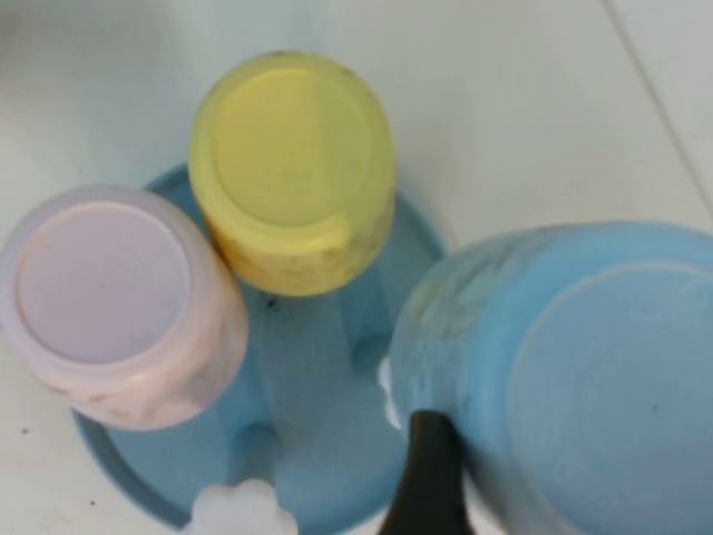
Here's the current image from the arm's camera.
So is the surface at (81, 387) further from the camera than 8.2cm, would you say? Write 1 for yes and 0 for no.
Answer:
1
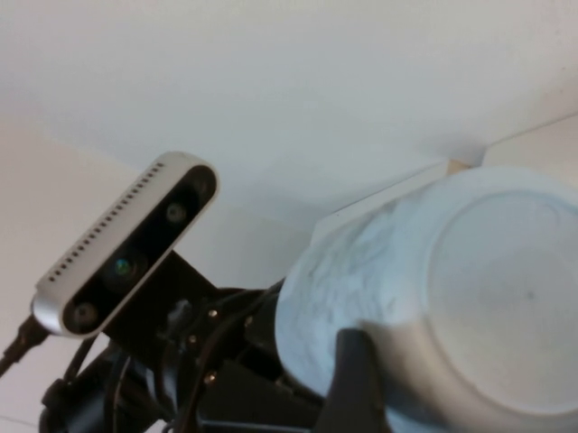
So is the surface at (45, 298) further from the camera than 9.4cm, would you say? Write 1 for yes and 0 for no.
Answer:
1
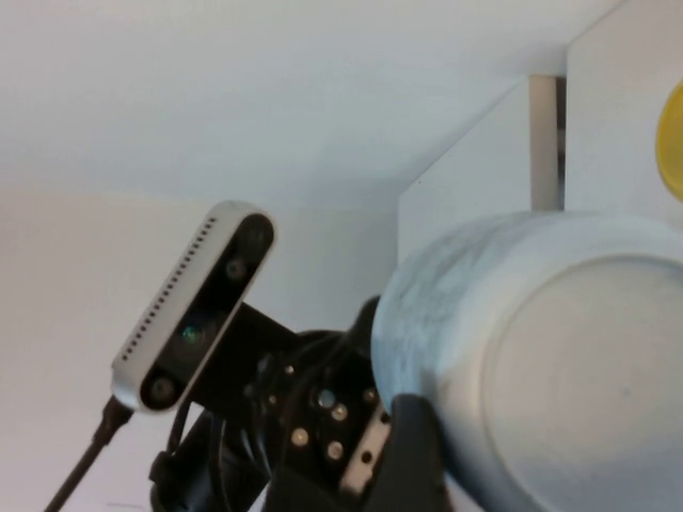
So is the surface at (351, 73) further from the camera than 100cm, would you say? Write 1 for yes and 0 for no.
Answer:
0
